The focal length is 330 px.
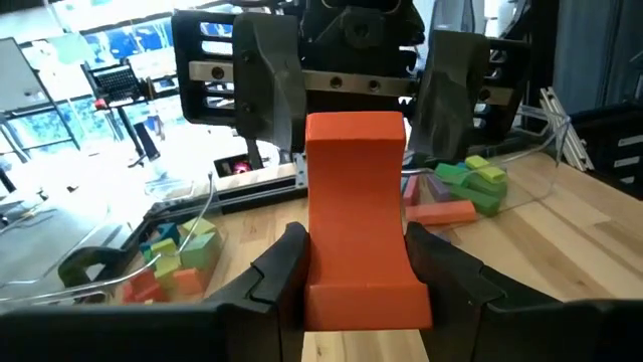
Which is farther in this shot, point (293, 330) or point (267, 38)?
point (267, 38)

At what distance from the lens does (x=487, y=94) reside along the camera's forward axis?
0.577 feet

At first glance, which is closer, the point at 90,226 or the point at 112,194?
the point at 90,226

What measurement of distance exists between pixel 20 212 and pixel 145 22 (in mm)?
2302

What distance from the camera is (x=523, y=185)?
48.8 centimetres

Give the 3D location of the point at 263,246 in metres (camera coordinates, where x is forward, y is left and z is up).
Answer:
(0.486, 0.091, -0.093)

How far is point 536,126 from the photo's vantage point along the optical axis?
0.568 metres

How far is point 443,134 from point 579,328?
0.307 feet

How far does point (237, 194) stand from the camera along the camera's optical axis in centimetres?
63.0

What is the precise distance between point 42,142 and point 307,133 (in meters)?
4.816

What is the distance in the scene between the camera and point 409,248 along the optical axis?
3.63 inches

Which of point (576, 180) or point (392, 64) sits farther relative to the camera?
point (576, 180)

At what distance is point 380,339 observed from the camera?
0.308m

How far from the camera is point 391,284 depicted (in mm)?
80

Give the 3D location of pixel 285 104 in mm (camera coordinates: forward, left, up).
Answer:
(119, 14, 29)

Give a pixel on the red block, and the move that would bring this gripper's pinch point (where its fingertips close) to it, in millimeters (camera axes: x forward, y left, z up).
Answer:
(357,202), offset (-11, 0, 14)

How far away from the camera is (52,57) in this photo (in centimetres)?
342.6

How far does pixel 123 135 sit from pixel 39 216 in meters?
1.165
